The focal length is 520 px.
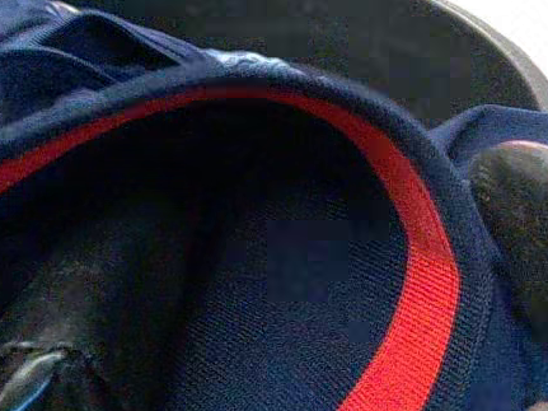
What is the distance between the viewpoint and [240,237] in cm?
10.0

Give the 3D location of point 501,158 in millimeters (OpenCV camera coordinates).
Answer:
(36, -8, 82)

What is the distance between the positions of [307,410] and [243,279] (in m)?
0.026

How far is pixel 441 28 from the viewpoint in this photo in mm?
290

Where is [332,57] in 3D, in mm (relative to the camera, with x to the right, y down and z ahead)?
(37, -93, 322)

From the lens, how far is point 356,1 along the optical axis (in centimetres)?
31.1

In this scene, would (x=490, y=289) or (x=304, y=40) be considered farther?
(x=304, y=40)

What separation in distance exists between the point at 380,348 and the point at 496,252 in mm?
24

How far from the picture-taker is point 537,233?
0.255 ft

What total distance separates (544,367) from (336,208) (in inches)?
1.62

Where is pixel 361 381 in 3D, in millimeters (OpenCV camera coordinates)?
(13, 26, 79)

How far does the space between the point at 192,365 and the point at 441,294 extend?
41mm

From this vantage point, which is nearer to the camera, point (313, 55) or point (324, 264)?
point (324, 264)

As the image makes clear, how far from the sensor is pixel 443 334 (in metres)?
0.079

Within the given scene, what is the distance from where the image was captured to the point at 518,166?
0.265 feet

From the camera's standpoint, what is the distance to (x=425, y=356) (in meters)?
0.078

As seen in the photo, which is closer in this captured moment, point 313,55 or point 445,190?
point 445,190

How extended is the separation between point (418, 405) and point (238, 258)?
0.040 m

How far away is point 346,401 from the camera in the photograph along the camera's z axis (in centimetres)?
7.8

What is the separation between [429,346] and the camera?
79 millimetres
